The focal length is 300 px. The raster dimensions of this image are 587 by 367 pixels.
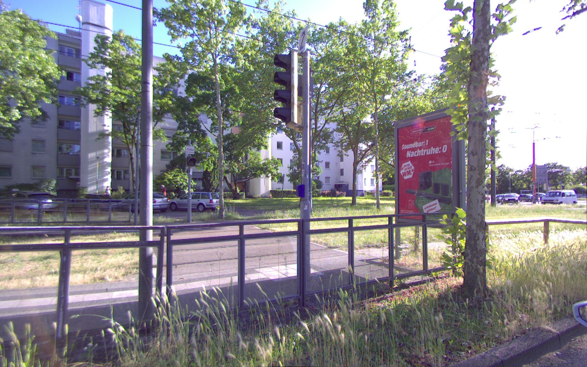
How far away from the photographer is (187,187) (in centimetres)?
3840

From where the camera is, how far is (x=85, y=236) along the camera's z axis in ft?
28.8

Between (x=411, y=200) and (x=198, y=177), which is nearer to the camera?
(x=411, y=200)

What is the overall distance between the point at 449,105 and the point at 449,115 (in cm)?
12

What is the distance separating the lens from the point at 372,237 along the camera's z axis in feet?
28.0

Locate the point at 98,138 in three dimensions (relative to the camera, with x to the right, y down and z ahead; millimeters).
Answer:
(-21721, -4992, 33118)

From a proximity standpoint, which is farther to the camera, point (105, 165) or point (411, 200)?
point (105, 165)

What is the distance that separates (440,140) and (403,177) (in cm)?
97

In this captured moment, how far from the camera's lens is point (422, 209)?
5.47 meters

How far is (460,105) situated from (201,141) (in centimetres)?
3202

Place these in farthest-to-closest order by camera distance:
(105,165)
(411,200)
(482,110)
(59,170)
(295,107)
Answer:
1. (59,170)
2. (105,165)
3. (411,200)
4. (295,107)
5. (482,110)

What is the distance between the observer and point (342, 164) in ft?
191

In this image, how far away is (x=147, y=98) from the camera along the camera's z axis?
2794 mm

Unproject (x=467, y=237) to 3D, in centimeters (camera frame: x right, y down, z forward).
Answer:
(213, 62, 373)

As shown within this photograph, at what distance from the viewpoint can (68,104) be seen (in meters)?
34.9

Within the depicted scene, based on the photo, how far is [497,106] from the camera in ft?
12.2

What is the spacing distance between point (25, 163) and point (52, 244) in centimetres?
3501

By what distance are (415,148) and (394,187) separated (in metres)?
0.81

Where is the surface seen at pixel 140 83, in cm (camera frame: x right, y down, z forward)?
(-144, -91, 279)

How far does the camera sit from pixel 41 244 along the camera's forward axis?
288 inches

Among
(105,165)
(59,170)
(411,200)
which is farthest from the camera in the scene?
(59,170)

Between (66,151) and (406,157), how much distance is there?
4105 cm

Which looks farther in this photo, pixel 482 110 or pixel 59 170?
pixel 59 170
